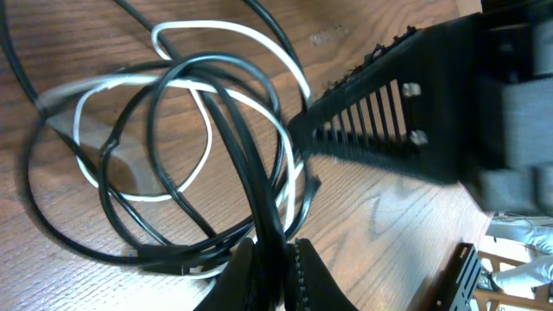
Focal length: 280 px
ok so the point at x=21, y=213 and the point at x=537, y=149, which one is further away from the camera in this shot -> The point at x=21, y=213.
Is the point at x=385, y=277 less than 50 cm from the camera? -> Yes.
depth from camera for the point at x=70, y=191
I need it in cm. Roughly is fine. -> 18 cm.
